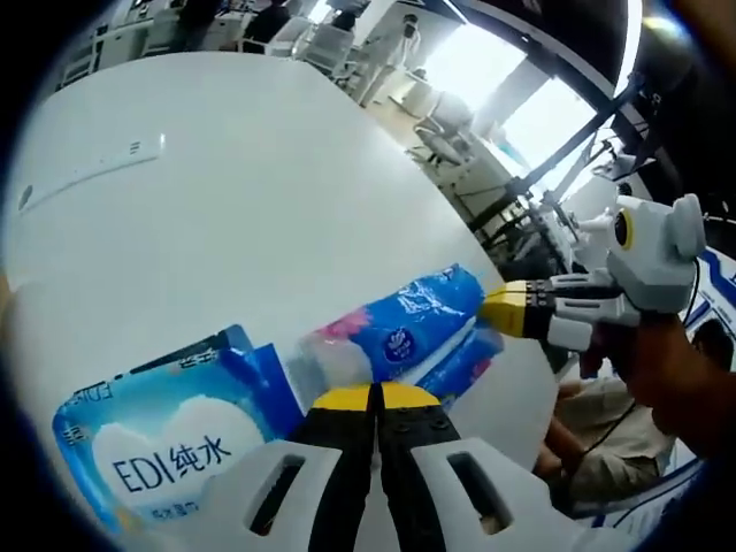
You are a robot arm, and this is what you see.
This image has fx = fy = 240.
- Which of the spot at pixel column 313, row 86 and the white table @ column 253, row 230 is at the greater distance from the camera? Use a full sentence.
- Of the spot at pixel column 313, row 86 and the white table @ column 253, row 230, the one farther from the camera is the spot at pixel column 313, row 86.
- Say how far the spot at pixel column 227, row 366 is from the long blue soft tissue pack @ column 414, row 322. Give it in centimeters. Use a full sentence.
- Measured in 3D, the distance from the spot at pixel column 227, row 366 to the long blue soft tissue pack @ column 414, row 322 is 10.0 cm.
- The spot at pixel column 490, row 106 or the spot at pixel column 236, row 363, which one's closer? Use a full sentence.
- When the spot at pixel column 236, row 363 and the spot at pixel column 490, row 106 are compared by distance to the camera, the closer is the spot at pixel column 236, row 363.
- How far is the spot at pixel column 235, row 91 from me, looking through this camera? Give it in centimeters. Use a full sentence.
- The camera sees the spot at pixel column 235, row 91 at a depth of 28.7 cm.
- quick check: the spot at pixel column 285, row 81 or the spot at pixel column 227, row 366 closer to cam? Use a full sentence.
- The spot at pixel column 285, row 81 and the spot at pixel column 227, row 366 differ in depth, and the closer of them is the spot at pixel column 227, row 366.
